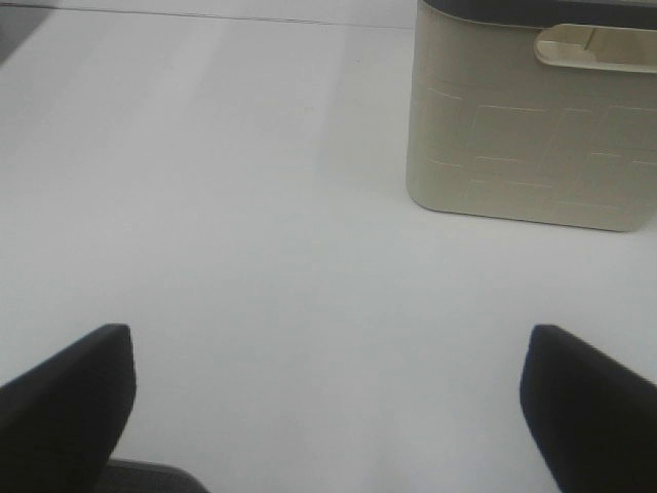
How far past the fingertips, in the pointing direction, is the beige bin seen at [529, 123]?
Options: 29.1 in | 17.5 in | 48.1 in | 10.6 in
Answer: 10.6 in
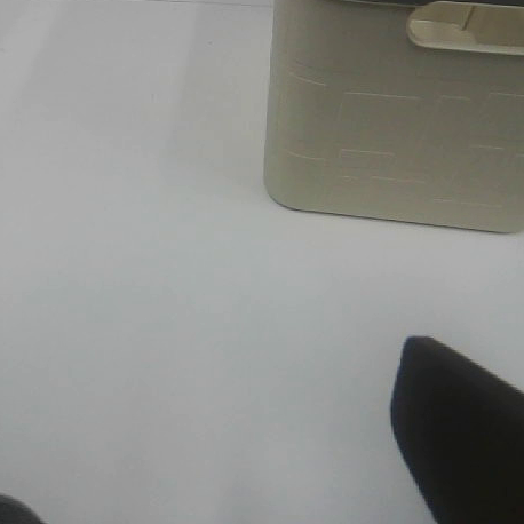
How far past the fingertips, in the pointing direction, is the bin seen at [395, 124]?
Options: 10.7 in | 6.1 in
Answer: 10.7 in
